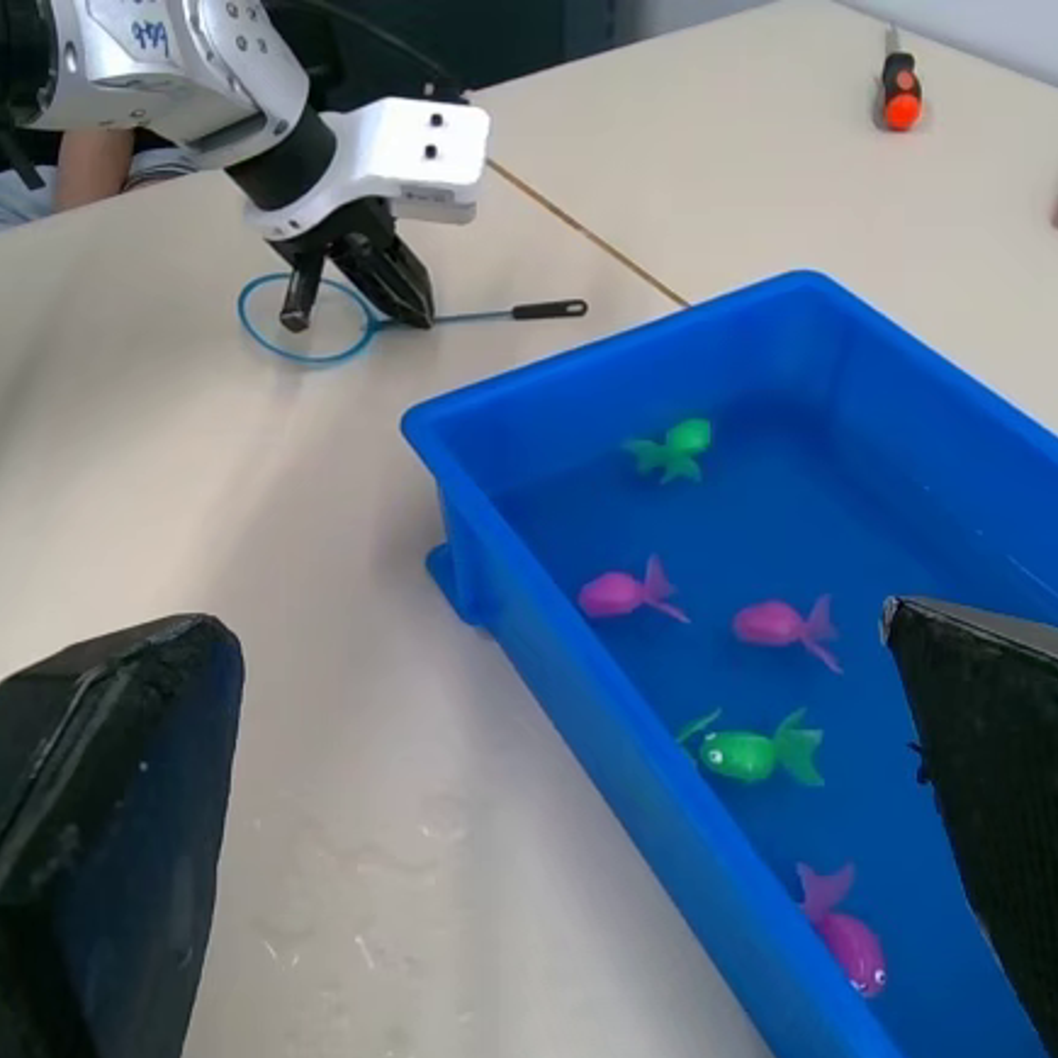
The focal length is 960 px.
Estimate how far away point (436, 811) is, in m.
0.33
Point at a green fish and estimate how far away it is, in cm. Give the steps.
Pixel: (689, 439)
Edges: (637, 470), (708, 444)
Size in pixels = √((708 - 637)² + (470 - 444)²) = 76 px
Physical size ≈ 3.2 cm
Depth = focal length × physical size / size in pixels = 960 × 3.2 / 76 = 40.4 cm
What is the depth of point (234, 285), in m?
0.56
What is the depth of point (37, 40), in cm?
31.1
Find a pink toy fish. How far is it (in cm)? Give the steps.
Pixel: (769, 621)
Edges: (749, 642), (836, 634)
Size in pixels = √((836 - 749)² + (642 - 634)²) = 87 px
Physical size ≈ 3.4 cm
Depth = focal length × physical size / size in pixels = 960 × 3.4 / 87 = 37.5 cm
